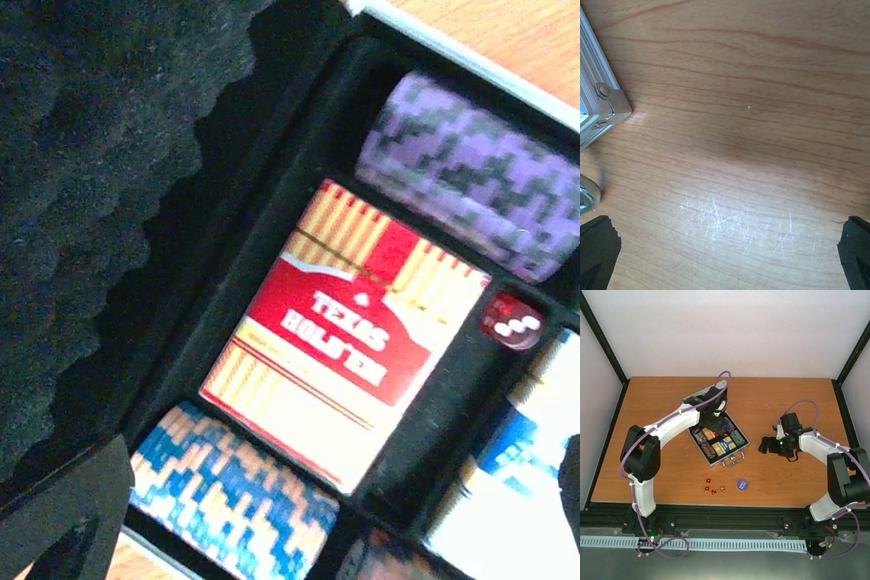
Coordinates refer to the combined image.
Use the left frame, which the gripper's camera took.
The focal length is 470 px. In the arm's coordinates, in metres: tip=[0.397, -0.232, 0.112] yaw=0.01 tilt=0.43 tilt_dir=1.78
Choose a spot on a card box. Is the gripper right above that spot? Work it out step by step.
Card box: at (347, 333)
Where the gripper would land: (364, 389)
Offset right in the picture ≈ -0.006 m
Offset up in the picture ≈ 0.020 m
Picture right, in the arm's axes = (cos(yaw), sin(yaw)) = (cos(0.01), sin(0.01)) = (1.000, 0.010)
Picture up, in the arm's axes = (-sin(yaw), cos(yaw)) = (-0.010, 1.000)
Move = offset right × picture right + offset up × picture up = -0.006 × (1.000, 0.010) + 0.020 × (-0.010, 1.000) = (-0.006, 0.020) m
New position = tip + move = (0.397, -0.232) + (-0.006, 0.020) = (0.391, -0.212) m
Distance to move = √((-0.006)² + 0.020²) = 0.021 m
Lined up (within 0.02 m)? 0.021 ≥ 0.02, so no
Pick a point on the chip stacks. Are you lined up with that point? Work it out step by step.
Chip stacks: at (480, 169)
Where the gripper would land: (364, 389)
Offset right in the picture ≈ 0.035 m
Offset up in the picture ≈ 0.071 m
Picture right, in the arm's axes = (cos(yaw), sin(yaw)) = (cos(0.01), sin(0.01)) = (1.000, 0.010)
Picture up, in the arm's axes = (-sin(yaw), cos(yaw)) = (-0.010, 1.000)
Move = offset right × picture right + offset up × picture up = 0.035 × (1.000, 0.010) + 0.071 × (-0.010, 1.000) = (0.034, 0.071) m
New position = tip + move = (0.397, -0.232) + (0.034, 0.071) = (0.431, -0.161) m
Distance to move = √(0.034² + 0.071²) = 0.079 m
Lined up (within 0.02 m)? 0.079 ≥ 0.02, so no
